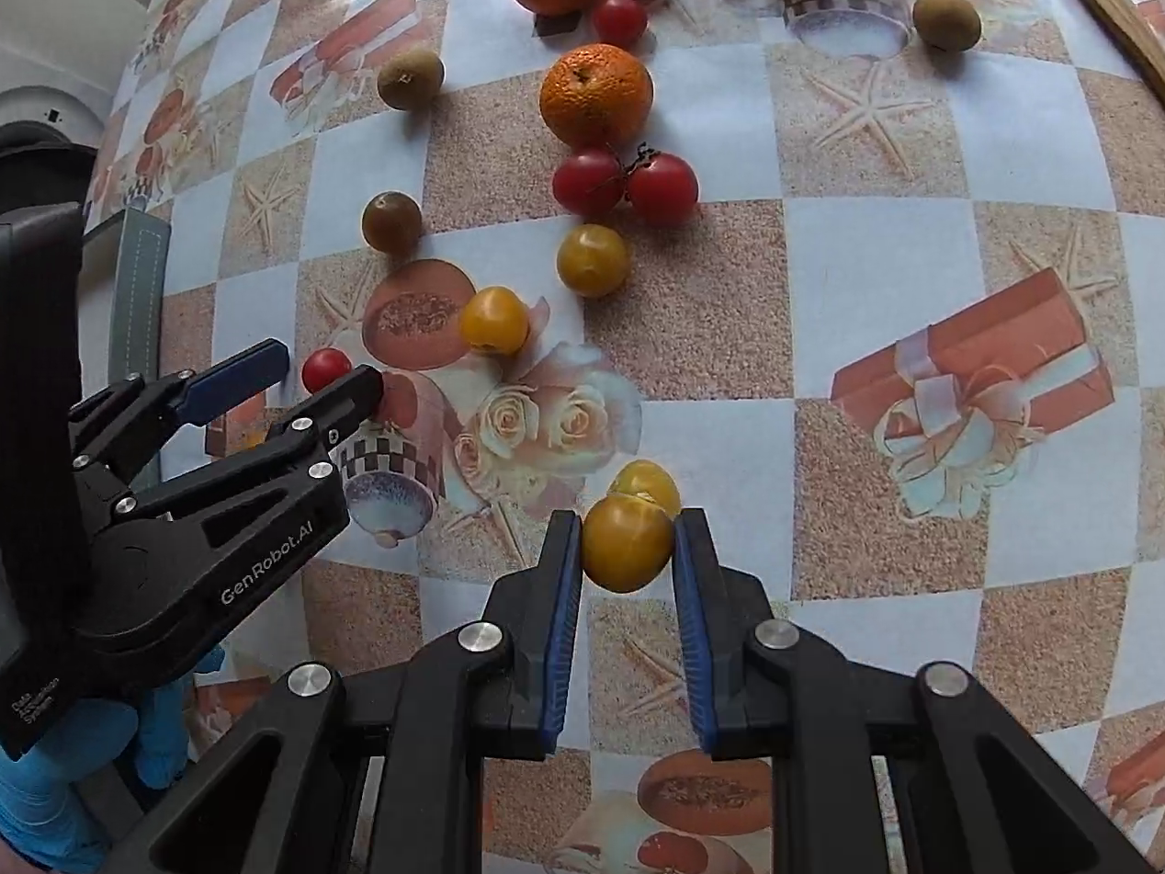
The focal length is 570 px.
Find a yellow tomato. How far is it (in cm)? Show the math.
Location: (625, 532)
Endpoints: (627, 494), (627, 592)
Size in pixels = 592 - 494 = 98 px
Physical size ~ 2.1 cm
Depth = focal length * physical size / size in pixels = 570 * 2.1 / 98 = 12.2 cm
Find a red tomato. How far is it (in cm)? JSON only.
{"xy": [589, 180], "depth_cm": 16.5}
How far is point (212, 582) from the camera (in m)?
0.096
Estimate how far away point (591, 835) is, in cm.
16.7
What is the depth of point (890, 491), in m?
0.157
